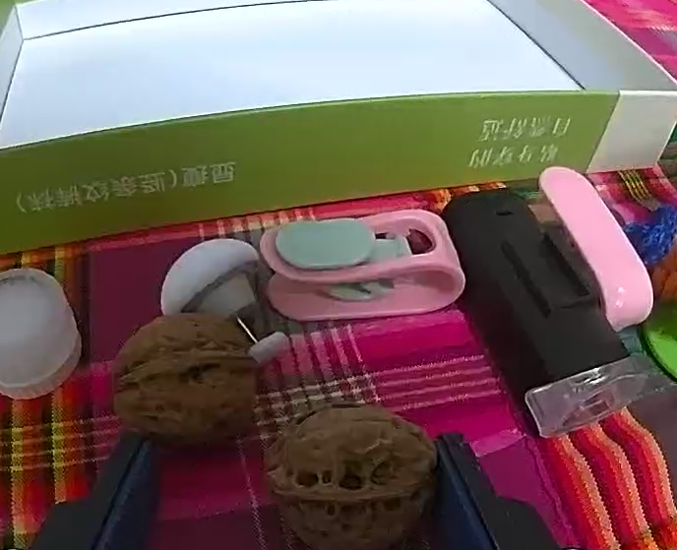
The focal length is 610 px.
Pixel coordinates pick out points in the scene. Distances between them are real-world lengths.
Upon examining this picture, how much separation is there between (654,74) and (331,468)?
0.189 meters

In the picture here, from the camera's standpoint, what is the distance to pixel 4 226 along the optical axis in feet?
0.477

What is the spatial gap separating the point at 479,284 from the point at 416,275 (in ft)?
0.057

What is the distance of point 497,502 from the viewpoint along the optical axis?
87mm

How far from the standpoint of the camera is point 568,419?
0.129m

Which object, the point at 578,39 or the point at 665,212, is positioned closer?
the point at 665,212

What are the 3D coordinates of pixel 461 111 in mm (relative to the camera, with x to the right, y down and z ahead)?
(35, -45, 163)

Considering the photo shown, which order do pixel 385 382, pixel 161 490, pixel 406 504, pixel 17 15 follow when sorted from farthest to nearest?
pixel 17 15 > pixel 385 382 > pixel 161 490 > pixel 406 504

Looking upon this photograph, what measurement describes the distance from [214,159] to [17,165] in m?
0.051

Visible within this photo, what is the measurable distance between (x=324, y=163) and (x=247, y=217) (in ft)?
0.088

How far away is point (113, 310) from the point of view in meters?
0.146

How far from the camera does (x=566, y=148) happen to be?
0.612ft

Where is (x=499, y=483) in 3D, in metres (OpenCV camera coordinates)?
(0.036, 0.045, 0.125)

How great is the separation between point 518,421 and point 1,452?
0.119 meters

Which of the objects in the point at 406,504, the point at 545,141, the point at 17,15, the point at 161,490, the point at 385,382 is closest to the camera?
the point at 406,504

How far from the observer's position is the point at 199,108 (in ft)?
0.672

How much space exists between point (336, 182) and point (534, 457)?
9.1 centimetres

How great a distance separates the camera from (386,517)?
9.7cm

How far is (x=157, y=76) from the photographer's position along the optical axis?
0.719ft

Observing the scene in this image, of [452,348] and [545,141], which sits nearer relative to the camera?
[452,348]

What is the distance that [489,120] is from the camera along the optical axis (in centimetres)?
16.9

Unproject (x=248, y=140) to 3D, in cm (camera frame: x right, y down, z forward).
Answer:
(-2.3, -3.4, 15.1)
